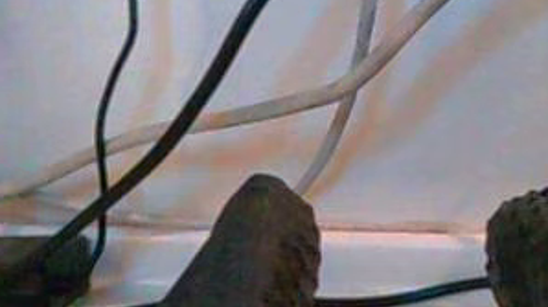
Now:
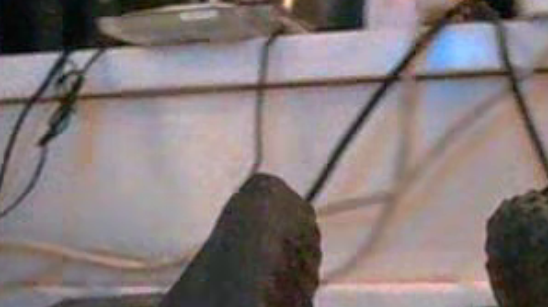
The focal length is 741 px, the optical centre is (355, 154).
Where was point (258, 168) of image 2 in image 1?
[141, 49]
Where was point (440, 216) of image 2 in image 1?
[428, 131]
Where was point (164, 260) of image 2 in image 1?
[5, 187]
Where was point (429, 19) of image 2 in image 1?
out of view
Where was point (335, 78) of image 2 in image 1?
out of view
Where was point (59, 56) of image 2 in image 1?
out of view
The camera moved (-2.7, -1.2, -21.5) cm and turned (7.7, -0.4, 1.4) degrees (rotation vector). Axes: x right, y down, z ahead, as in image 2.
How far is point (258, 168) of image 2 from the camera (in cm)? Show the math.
In image 1: (141, 49)
Lens distortion: small
Without the rotation = (141, 49) rotated by (-7.7, 0.4, -1.4) degrees = (147, 154)
Shift in x = 147 - 258 = -111 px
Pixels from centre = 147 - 355 = -208 px
Depth = (focal length · move right - pixels from centre · move ahead) / shift = (741 · (-2.7) - (-208) · (-21.5)) / (-111) = (-2000.7 - 4472) / (-111) = -6472.7 / (-111) = 58.3 cm
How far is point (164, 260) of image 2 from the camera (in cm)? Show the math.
In image 1: (5, 187)
Lens distortion: small
Without the rotation = (5, 187) rotated by (-7.7, 0.4, -1.4) degrees = (8, 296)
Shift in x = 8 - 164 = -156 px
Pixels from centre = 8 - 355 = -347 px
Depth = (focal length · move right - pixels from centre · move ahead) / shift = (741 · (-2.7) - (-347) · (-21.5)) / (-156) = (-2000.7 - 7460.5) / (-156) = -9461.2 / (-156) = 60.6 cm
